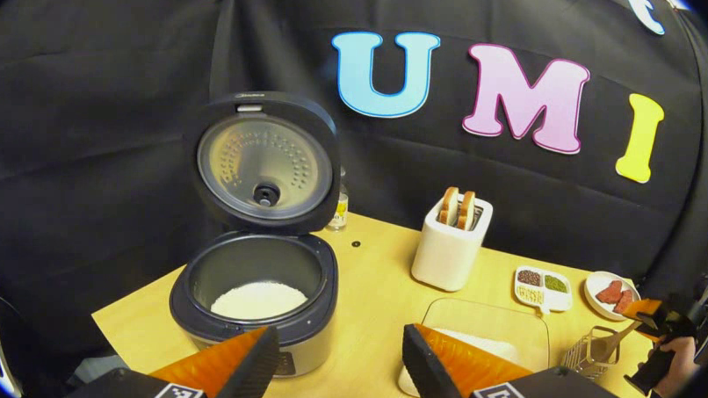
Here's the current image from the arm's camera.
In this image, the depth of pixel (245, 302) is roughly 16.9 inches.
In this image, the depth of pixel (378, 153) is roughly 33.4 inches.
In this image, the depth of pixel (236, 256) is roughly 17.6 inches.
In this image, the depth of pixel (255, 301) is roughly 17.2 inches.
In this image, the depth of pixel (220, 387) is roughly 2.9 inches.
In this image, the depth of pixel (480, 198) is roughly 30.3 inches.
In this image, the depth of pixel (188, 213) is roughly 38.2 inches.
